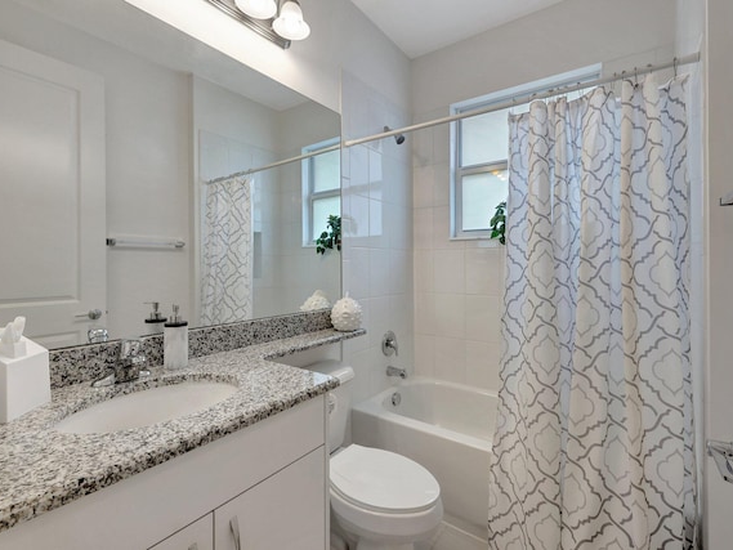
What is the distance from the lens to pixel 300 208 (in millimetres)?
1737

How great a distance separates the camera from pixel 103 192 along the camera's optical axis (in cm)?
105

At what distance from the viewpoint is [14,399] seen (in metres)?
0.72

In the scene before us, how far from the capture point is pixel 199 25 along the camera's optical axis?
1278 millimetres

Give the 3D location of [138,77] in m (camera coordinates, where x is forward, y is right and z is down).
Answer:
(1.12, -0.69, -0.60)

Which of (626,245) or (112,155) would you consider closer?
(112,155)

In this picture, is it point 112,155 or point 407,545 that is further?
point 407,545

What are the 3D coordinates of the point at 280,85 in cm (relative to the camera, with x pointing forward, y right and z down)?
(158, -37, -82)

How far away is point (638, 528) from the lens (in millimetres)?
1179

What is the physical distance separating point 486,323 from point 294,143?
1.53 m

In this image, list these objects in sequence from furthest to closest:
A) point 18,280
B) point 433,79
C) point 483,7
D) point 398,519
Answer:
1. point 433,79
2. point 483,7
3. point 398,519
4. point 18,280

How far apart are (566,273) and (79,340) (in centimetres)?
165

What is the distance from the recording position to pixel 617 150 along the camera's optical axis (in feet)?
4.49

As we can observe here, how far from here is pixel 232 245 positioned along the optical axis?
1.42 meters

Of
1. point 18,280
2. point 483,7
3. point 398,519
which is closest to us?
point 18,280

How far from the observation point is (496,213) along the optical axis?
2.12 m

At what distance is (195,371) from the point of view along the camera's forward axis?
1.04 metres

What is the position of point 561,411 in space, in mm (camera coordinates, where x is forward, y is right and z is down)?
(1409, 767, 538)

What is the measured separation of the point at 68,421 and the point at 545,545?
1.58m

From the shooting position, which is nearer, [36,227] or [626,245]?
[36,227]

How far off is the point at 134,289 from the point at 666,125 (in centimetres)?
188

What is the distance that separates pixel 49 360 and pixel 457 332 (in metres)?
2.01

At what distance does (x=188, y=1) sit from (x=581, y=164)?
5.06 feet
